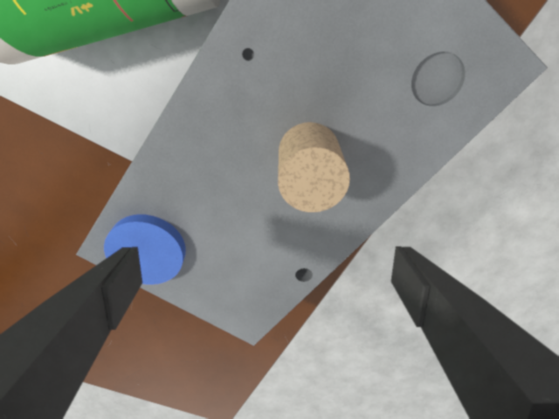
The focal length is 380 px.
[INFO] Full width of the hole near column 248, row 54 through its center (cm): 0.5
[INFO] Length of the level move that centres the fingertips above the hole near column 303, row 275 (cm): 5.6
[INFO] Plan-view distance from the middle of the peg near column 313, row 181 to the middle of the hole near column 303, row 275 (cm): 7.5
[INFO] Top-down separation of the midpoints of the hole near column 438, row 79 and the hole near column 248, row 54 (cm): 8.2
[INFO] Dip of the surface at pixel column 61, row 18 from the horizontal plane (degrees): 42
